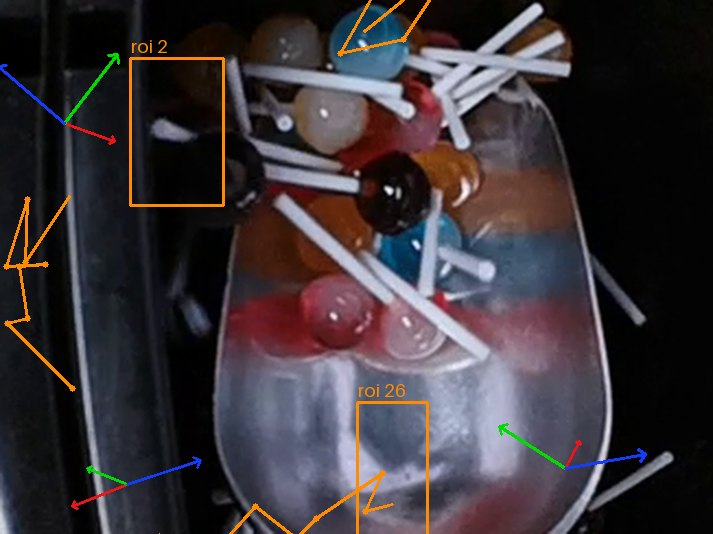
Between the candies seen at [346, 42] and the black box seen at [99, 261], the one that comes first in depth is the black box.
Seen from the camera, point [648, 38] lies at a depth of 13.7 cm.
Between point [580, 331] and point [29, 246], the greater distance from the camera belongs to point [580, 331].
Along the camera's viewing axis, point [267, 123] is 13.4 cm out.
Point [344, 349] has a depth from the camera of 12.0 cm.
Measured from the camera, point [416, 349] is 12.1 cm away.
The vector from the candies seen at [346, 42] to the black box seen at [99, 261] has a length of 7.1 cm.
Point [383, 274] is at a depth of 12.4 cm.
